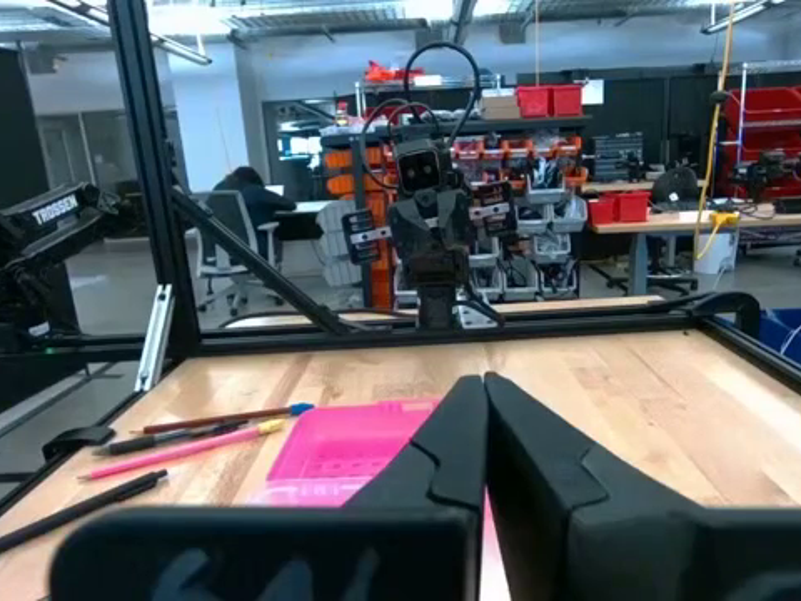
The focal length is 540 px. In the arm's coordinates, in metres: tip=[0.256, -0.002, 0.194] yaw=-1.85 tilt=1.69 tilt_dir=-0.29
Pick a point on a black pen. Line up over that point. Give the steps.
Black pen: pixel (142, 484)
Spot straight below the gripper: below the image
Gap right in the image ≈ -0.259 m
Gap up in the image ≈ 0.298 m
Image right, in the arm's axes = (cos(yaw), sin(yaw)) = (cos(-1.85), sin(-1.85)) = (-0.276, -0.961)
Image up, in the arm's axes = (-sin(yaw), cos(yaw)) = (0.961, -0.276)
Move = gap right × image right + gap up × image up = -0.259 × (-0.276, -0.961) + 0.298 × (0.961, -0.276) = (0.358, 0.167) m
New position = tip + move = (0.256, -0.002) + (0.358, 0.167) = (0.614, 0.165) m
Distance to move = √(0.358² + 0.167²) = 0.395 m
Lined up already (within 0.02 m)? 0.395 ≥ 0.02, so no
